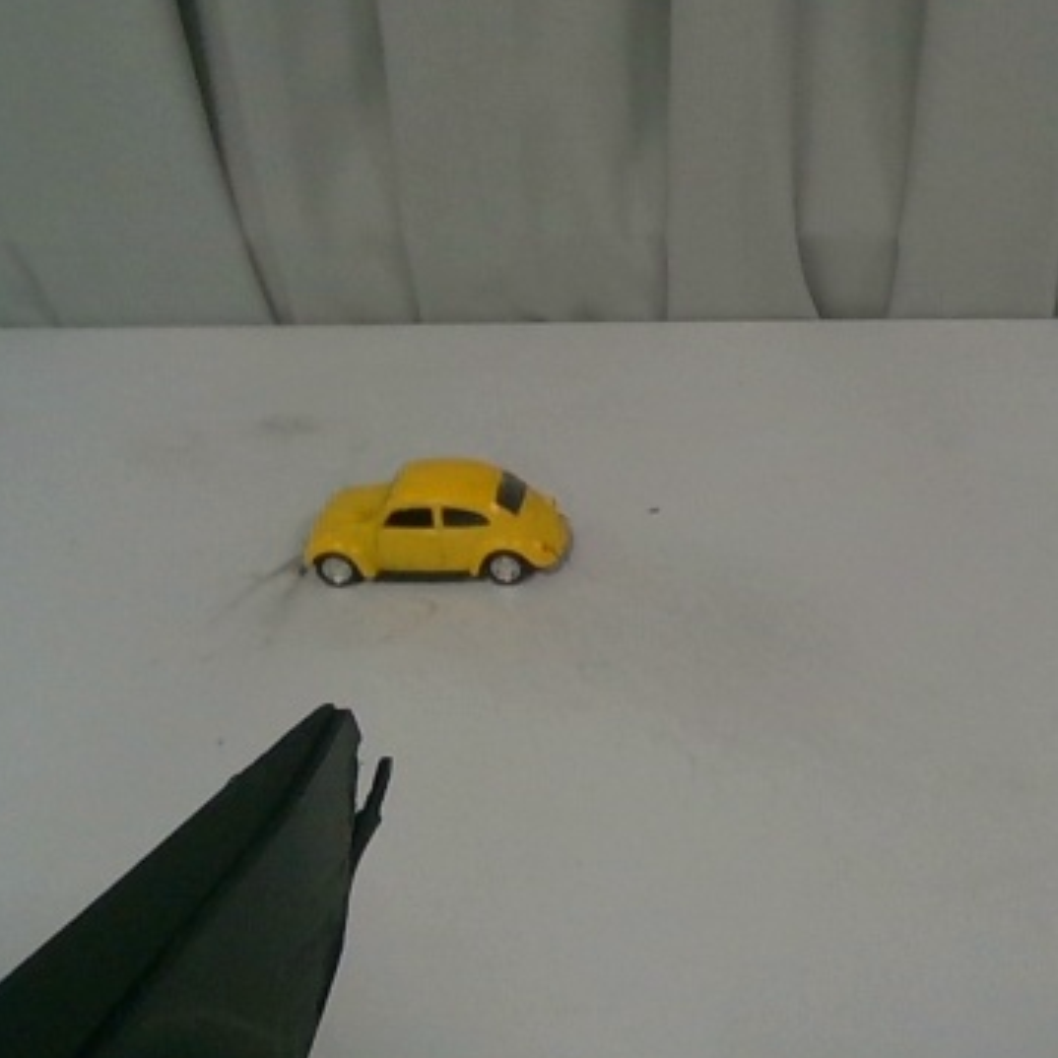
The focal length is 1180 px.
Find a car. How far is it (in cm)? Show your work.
Location: (450, 515)
Edges: (314, 524), (565, 519)
Apparent size = √((565 − 314)² + (524 − 519)²) = 251 px
Actual size ≈ 11.1 cm
Depth = focal length × actual size / apparent size = 1180 × 11.1 / 251 = 52.2 cm
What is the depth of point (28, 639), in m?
0.506
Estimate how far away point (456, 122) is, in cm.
62.3
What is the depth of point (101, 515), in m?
0.582
